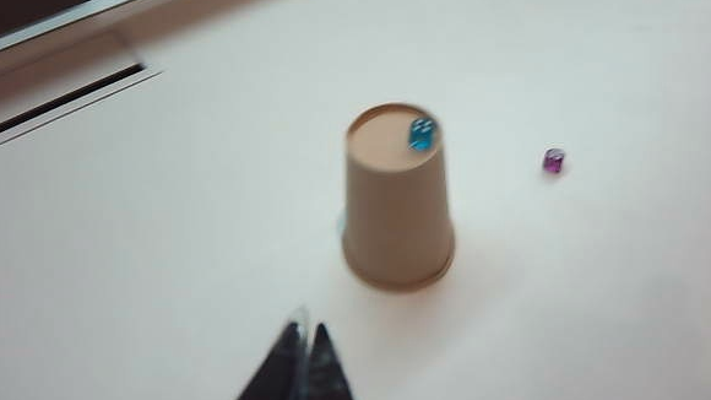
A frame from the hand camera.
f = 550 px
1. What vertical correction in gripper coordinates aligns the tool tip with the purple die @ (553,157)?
down by 12.7 cm
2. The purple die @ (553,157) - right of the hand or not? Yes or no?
yes
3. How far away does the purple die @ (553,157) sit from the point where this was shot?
about 38.3 cm
